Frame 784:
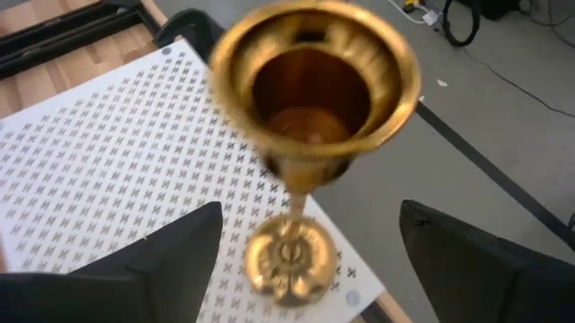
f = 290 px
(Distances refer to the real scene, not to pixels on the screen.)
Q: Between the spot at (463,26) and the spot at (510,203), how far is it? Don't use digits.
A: One hundred thirteen centimetres
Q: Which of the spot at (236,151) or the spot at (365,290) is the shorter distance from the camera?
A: The spot at (365,290)
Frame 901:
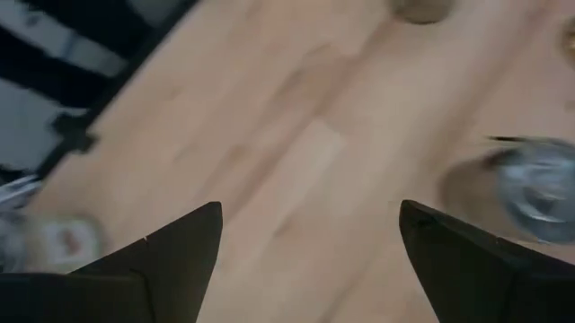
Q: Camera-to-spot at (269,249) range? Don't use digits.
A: Thirty centimetres
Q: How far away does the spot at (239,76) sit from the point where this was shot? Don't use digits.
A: Thirty-four centimetres
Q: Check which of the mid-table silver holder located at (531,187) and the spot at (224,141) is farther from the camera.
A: The spot at (224,141)
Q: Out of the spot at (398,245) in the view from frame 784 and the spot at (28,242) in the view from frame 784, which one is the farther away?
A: The spot at (398,245) in the view from frame 784
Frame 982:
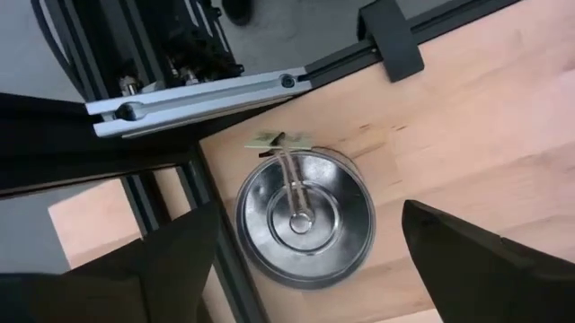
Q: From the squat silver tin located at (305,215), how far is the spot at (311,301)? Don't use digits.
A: Thirteen centimetres
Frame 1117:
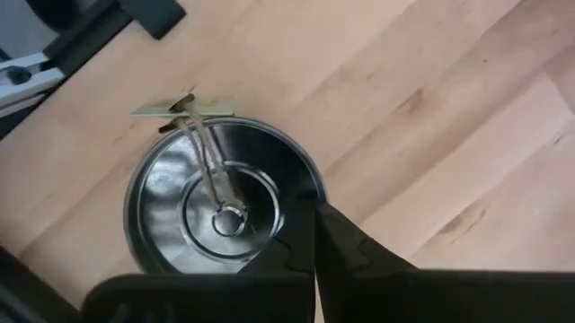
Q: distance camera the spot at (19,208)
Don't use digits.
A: Nineteen centimetres
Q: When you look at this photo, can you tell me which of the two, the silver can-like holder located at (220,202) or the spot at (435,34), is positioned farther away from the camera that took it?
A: The spot at (435,34)
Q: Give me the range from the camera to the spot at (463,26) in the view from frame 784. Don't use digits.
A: One hundred seventy-six centimetres
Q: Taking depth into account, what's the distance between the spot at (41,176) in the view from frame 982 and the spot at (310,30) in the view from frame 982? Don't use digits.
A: One hundred four centimetres
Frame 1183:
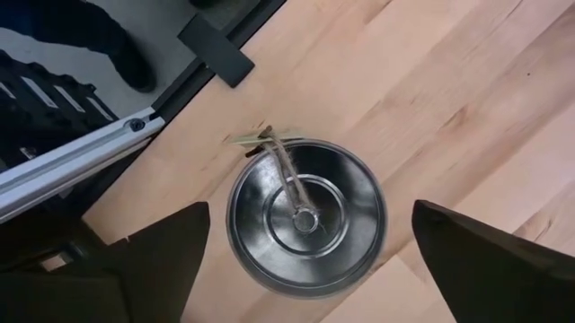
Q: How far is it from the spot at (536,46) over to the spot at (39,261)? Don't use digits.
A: Thirty-nine centimetres
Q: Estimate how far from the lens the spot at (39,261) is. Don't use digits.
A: Twenty-one centimetres
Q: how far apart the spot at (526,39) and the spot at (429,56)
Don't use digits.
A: Seven centimetres
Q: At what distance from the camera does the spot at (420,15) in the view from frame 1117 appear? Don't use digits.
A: Nineteen centimetres
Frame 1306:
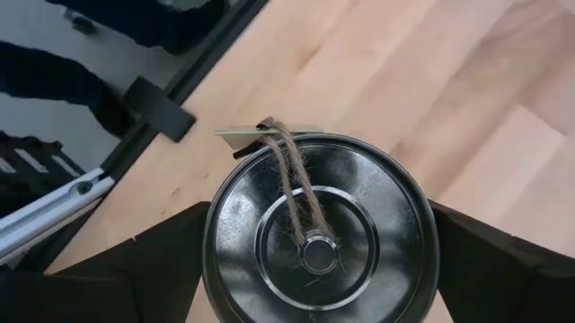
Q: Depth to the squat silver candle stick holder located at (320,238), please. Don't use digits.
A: Nine centimetres
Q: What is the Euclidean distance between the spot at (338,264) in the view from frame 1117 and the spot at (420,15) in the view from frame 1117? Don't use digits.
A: Nineteen centimetres
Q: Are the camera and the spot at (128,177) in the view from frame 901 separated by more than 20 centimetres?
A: Yes
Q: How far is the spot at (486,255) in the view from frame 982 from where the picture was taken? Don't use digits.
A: Seven centimetres
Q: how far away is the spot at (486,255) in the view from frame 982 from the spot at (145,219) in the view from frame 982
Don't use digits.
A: Twenty-five centimetres
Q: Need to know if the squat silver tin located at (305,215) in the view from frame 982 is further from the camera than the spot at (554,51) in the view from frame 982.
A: No
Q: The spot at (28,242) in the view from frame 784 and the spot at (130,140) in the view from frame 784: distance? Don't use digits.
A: Eleven centimetres
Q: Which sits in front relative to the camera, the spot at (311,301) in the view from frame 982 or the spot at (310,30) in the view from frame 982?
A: The spot at (311,301) in the view from frame 982
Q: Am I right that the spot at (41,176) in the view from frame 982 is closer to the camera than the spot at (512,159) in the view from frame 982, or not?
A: Yes
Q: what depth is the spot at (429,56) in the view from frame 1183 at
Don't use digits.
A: Twenty-two centimetres
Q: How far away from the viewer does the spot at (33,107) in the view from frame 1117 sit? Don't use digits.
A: Eighteen centimetres
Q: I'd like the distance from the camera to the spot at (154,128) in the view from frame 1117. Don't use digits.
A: Nineteen centimetres
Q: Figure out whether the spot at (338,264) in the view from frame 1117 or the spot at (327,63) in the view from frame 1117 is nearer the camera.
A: The spot at (338,264) in the view from frame 1117
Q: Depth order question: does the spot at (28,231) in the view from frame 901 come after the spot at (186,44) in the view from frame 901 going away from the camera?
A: No
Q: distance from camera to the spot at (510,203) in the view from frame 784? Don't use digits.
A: One hundred twenty-seven centimetres
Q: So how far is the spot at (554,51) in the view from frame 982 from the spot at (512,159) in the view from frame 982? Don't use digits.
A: Eight centimetres
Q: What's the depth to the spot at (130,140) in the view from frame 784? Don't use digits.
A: Twenty-seven centimetres
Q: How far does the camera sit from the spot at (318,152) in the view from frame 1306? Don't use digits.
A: Ten centimetres
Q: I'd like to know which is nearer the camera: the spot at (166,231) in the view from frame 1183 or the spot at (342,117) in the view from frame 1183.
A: The spot at (166,231) in the view from frame 1183
